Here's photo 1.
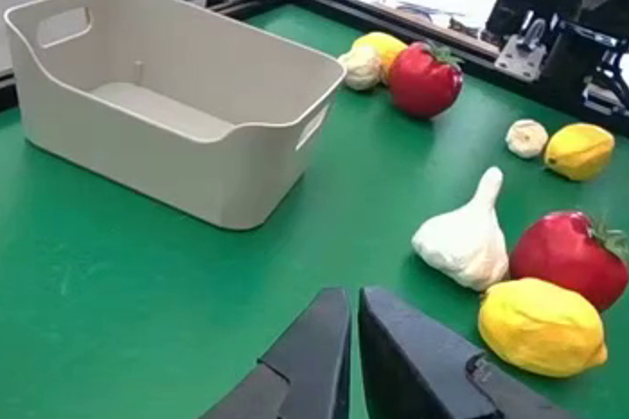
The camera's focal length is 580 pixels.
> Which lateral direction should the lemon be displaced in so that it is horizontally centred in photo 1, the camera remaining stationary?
Left.
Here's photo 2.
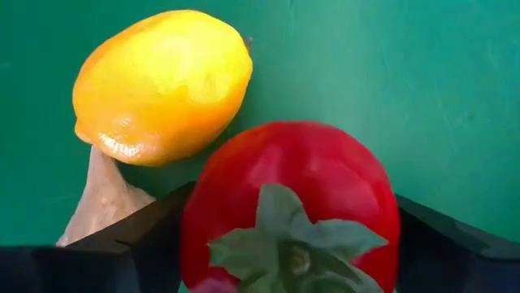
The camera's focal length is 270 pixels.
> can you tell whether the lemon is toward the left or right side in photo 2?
Left.
